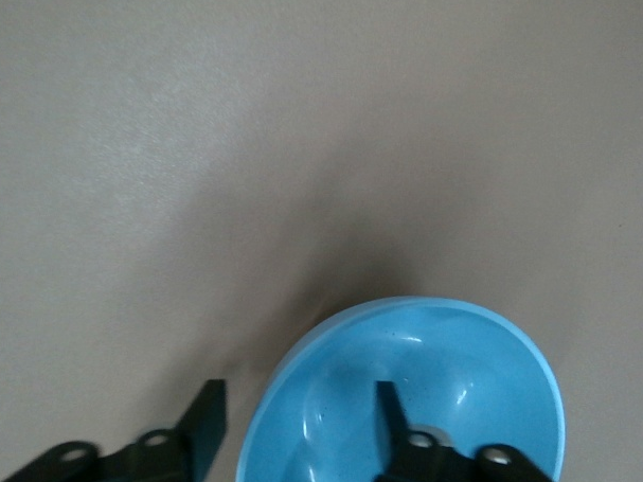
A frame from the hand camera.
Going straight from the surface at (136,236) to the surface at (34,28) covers 8.4 cm.
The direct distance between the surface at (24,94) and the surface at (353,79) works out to 12.8 cm.
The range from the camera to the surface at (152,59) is 16.2 cm.
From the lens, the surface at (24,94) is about 15.5 cm away.
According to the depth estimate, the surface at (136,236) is 16.9 cm from the camera.
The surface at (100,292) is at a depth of 16.9 cm.
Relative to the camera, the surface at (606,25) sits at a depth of 19.7 cm.
